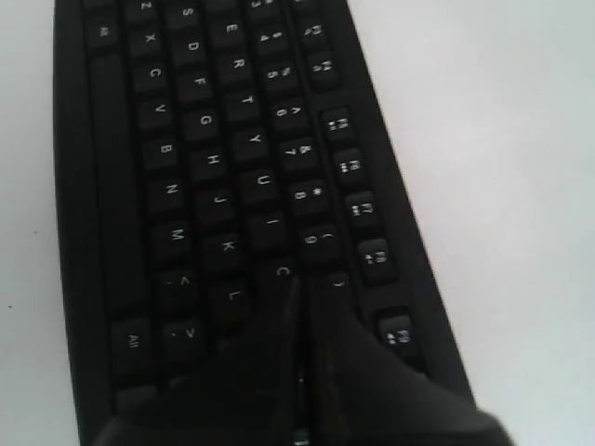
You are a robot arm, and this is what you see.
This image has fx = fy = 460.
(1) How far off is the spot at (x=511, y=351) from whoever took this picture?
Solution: It's 17.9 cm away.
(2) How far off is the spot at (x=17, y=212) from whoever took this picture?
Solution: It's 21.1 cm away.
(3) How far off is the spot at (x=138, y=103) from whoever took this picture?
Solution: It's 20.2 cm away.
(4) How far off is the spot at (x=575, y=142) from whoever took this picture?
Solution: It's 20.1 cm away.
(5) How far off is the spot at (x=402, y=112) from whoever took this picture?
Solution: It's 21.1 cm away.
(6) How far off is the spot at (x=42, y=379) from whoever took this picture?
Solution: It's 18.7 cm away.
